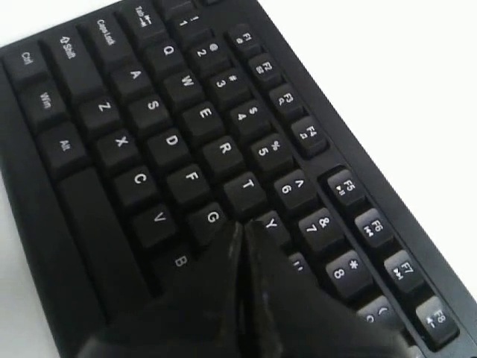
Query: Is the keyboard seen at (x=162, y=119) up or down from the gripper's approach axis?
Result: It's up.
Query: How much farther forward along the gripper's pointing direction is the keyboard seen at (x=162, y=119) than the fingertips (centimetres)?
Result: Around 5.6 cm forward.
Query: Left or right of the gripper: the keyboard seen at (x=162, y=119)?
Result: left
